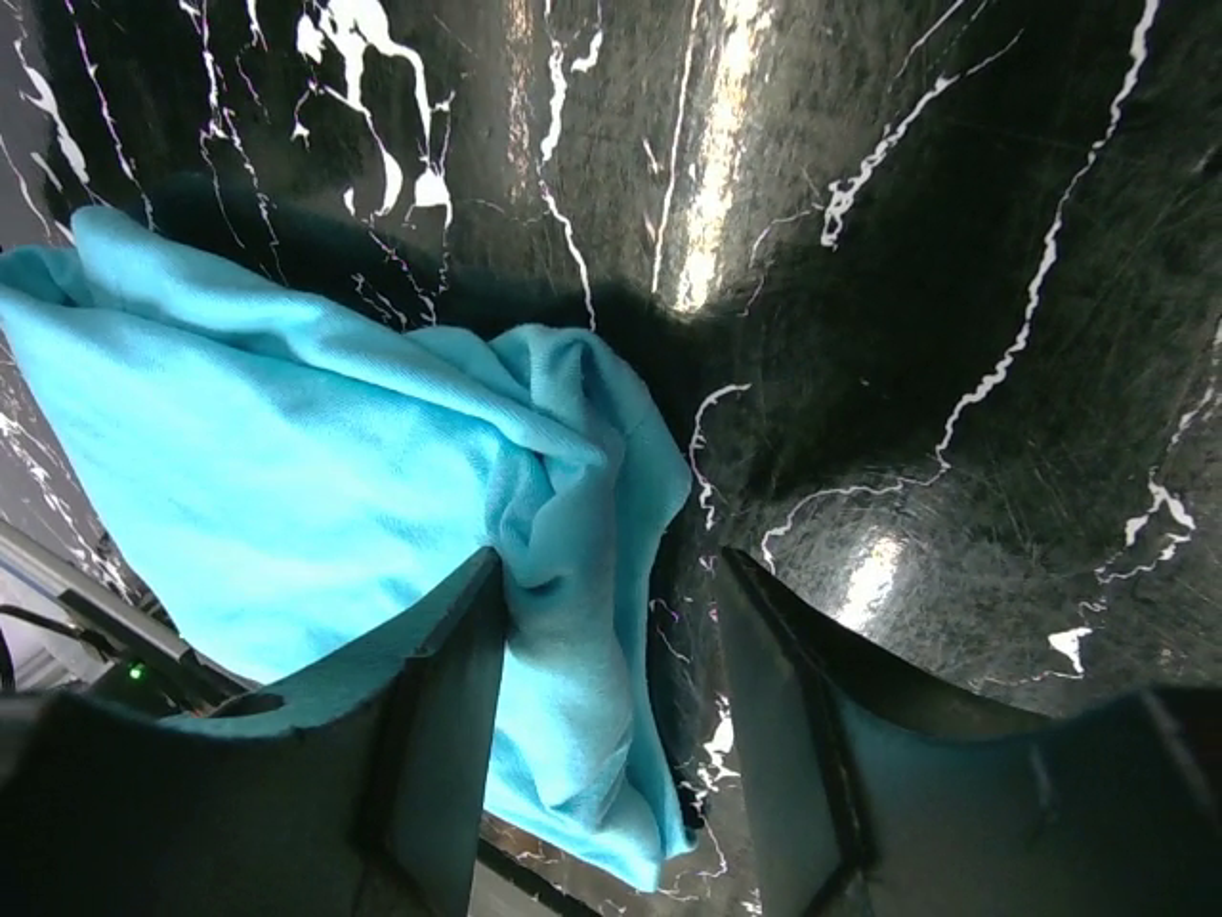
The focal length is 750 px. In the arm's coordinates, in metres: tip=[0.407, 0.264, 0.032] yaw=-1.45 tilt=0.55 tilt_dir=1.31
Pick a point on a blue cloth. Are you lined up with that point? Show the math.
Blue cloth: at (291, 463)
Going straight down, the gripper lands at: (609, 564)
Error right in the picture ≈ -0.086 m
Error up in the picture ≈ -0.005 m, ignoring height (the point only appears above the landing spot because of the viewpoint)
Picture right, in the arm's axes = (cos(yaw), sin(yaw)) = (cos(-1.45), sin(-1.45)) = (0.121, -0.993)
Picture up, in the arm's axes = (-sin(yaw), cos(yaw)) = (0.993, 0.121)
Move = error right * picture right + error up * picture up = -0.086 * (0.121, -0.993) + (-0.005) * (0.993, 0.121) = (-0.015, 0.085) m
New position = tip + move = (0.407, 0.264) + (-0.015, 0.085) = (0.392, 0.349) m
Distance to move = sqrt((-0.015)^2 + 0.085^2) = 0.086 m
Lined up (within 0.02 m)? 0.086 >= 0.02, so no
